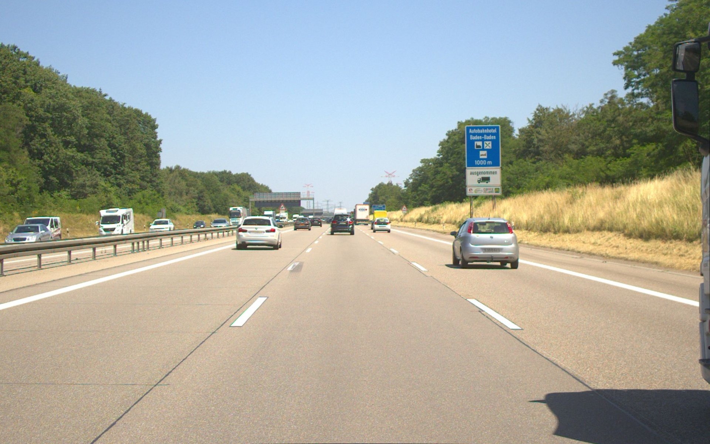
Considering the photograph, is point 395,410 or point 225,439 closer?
point 225,439

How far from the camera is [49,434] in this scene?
346 inches

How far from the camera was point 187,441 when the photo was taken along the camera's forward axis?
8579mm

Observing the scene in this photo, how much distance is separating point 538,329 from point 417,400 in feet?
23.0

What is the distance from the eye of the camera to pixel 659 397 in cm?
1084

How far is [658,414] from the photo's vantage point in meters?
9.91

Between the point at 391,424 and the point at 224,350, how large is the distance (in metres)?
5.18

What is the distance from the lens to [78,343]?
14759 millimetres

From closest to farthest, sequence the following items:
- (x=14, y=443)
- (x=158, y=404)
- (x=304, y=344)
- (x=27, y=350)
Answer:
(x=14, y=443) → (x=158, y=404) → (x=27, y=350) → (x=304, y=344)

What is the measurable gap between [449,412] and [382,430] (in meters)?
0.97

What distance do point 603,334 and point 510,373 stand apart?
15.1 feet

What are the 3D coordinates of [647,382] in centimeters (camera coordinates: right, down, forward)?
(275, 153, 1181)

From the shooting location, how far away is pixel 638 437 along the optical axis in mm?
8840

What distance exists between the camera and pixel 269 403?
10254mm

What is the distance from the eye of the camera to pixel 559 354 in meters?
14.1

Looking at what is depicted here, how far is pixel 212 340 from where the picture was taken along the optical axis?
15.2 meters

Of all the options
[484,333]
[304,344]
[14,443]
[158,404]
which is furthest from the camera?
[484,333]

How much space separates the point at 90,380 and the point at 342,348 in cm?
367

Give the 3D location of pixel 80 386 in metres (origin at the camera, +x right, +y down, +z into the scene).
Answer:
(-2.41, 1.48, 11.21)

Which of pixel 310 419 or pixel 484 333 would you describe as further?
pixel 484 333

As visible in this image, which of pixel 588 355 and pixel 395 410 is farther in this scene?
pixel 588 355

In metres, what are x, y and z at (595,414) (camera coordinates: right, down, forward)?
(1.90, 1.53, 9.89)

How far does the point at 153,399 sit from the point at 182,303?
11.1 meters
